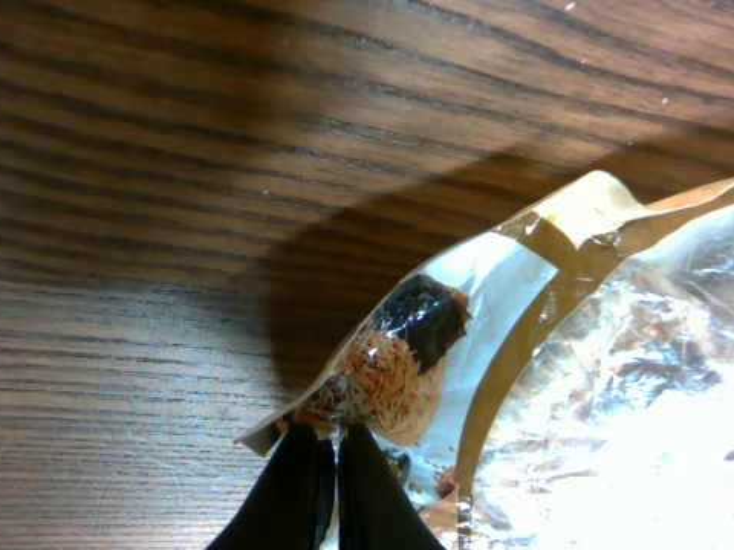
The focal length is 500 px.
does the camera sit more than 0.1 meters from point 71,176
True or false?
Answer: false
